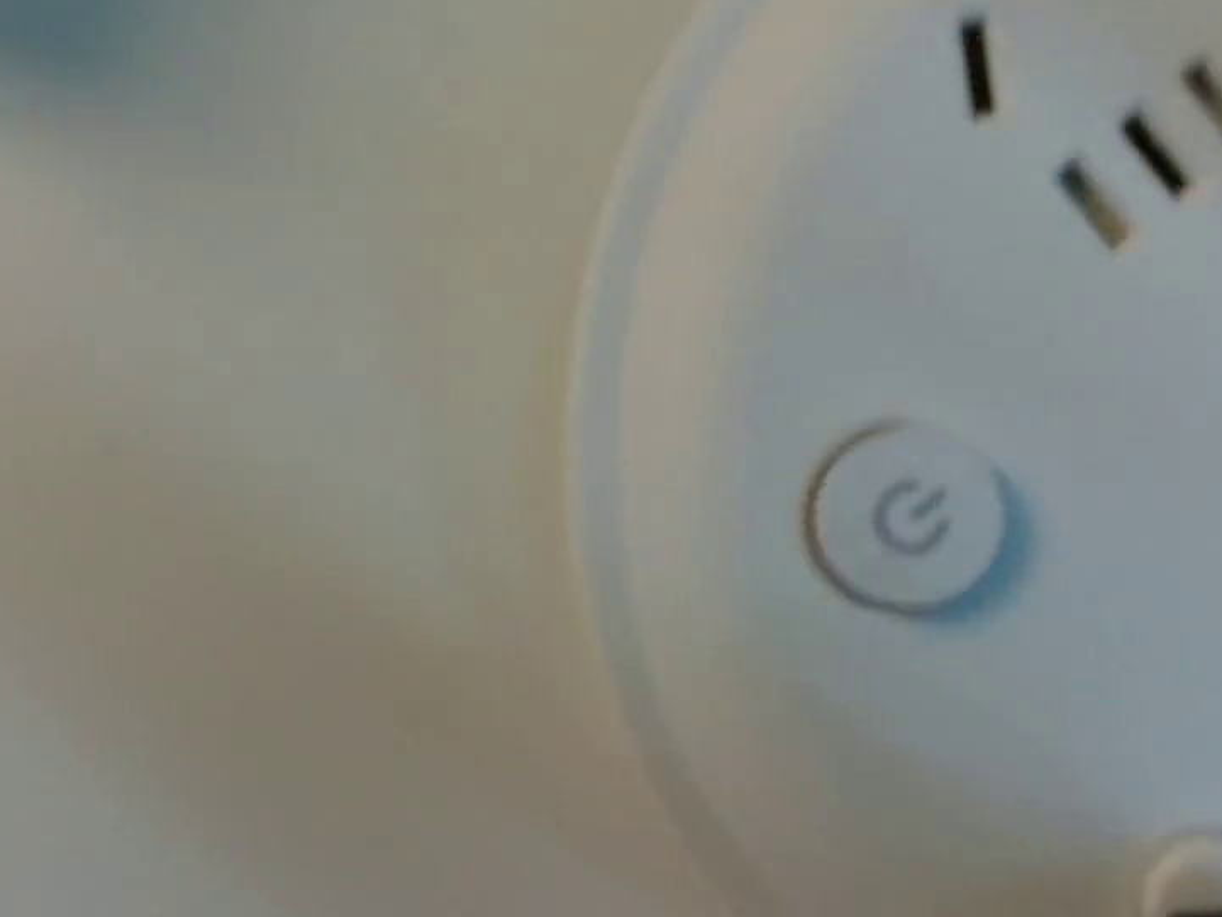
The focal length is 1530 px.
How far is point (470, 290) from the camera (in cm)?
15.6
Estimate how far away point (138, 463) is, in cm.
15.6
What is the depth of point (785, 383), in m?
0.135
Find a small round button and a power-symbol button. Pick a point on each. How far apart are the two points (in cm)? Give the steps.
Small round button: at (1205, 873), depth ≈ 13.6 cm
Power-symbol button: at (910, 516), depth ≈ 13.4 cm
Gap across the image ≈ 4.1 cm
Depth gap = 13.6 − 13.4 = 0.2 cm
Total distance = √(gap across the image² + depth gap²) = √(4.1² + 0.2²) = 4.1 cm
